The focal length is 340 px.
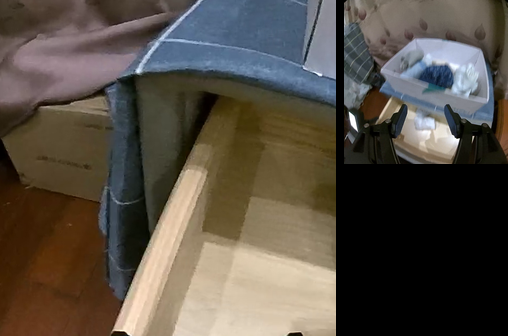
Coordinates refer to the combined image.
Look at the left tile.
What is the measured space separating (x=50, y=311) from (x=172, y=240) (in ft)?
1.490

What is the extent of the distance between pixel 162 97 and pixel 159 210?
102 millimetres

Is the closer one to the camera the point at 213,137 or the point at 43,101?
the point at 213,137

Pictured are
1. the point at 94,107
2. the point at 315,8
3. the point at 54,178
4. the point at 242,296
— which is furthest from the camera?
the point at 54,178

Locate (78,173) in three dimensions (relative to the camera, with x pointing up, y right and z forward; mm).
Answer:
(-6, -167, 618)

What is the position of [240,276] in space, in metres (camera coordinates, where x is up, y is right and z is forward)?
(-0.078, 0.052, 0.228)

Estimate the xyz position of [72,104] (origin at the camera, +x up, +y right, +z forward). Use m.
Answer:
(0.104, -0.150, 0.512)

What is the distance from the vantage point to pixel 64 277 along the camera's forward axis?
56.2 cm

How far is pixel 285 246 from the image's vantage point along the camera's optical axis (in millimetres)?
244

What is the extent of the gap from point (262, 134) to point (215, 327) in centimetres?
18.7

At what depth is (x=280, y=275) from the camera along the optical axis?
0.228 metres

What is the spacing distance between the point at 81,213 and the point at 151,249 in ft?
1.714

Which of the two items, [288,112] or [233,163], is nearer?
[288,112]

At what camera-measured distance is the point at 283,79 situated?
0.482ft

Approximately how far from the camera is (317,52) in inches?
5.84

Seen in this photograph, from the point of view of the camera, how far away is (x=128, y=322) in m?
0.139

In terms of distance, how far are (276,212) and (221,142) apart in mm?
82

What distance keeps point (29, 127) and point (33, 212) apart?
202 mm

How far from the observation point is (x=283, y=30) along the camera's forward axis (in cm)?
19.5

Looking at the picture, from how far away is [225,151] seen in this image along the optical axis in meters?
0.259

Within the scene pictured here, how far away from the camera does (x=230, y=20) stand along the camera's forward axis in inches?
7.87

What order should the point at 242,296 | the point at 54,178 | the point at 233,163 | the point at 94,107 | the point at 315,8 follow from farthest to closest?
the point at 54,178 → the point at 94,107 → the point at 233,163 → the point at 242,296 → the point at 315,8
